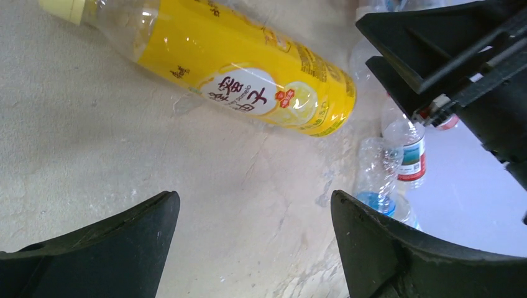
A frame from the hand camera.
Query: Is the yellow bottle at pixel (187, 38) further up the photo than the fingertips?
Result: yes
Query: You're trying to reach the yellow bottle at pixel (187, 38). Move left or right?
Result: left
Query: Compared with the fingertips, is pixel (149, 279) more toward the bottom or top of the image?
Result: bottom
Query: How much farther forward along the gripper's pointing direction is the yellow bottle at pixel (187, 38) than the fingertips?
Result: 2.4 inches
